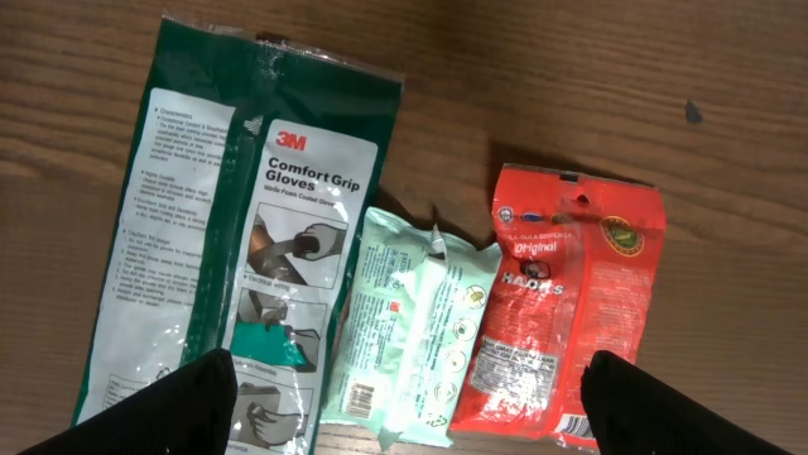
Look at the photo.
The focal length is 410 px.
In standard image coordinates, where y grows downward, which of the barcode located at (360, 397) or the red snack pack has the smaller y value?
Answer: The red snack pack.
Were the wrist camera rolled upside down about its lens axis, would the barcode show up to the left or right of the red snack pack?
Answer: Right.
Seen from the camera, in which direction would pushing the red snack pack sideways never bring it nearer to the green packet located at (424, 276): right or left?
Answer: Right.
